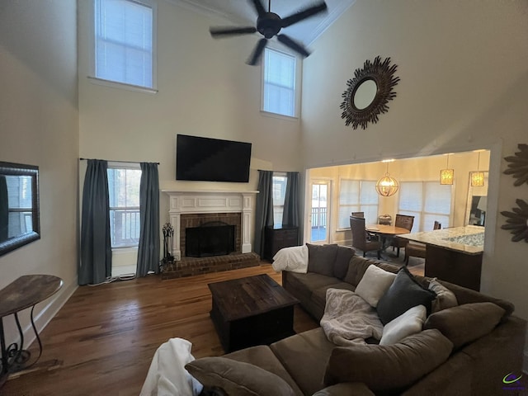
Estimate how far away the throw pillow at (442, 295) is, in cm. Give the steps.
Opposite edges: (433, 278), (440, 310)
Real size ≈ 25.8 cm
Size in pixels = √((440 - 433)² + (310 - 278)²) = 33 px
Focal length ≈ 220 px
Distance from the camera = focal length · real size / size in pixels = 220 · 25.8 / 33 = 172.0 cm
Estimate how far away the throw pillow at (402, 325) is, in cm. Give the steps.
Opposite edges: (380, 339), (426, 317)
Real size ≈ 34.5 cm
Size in pixels = √((426 - 380)² + (339 - 317)²) = 51 px
Distance from the camera = focal length · real size / size in pixels = 220 · 34.5 / 51 = 148.8 cm
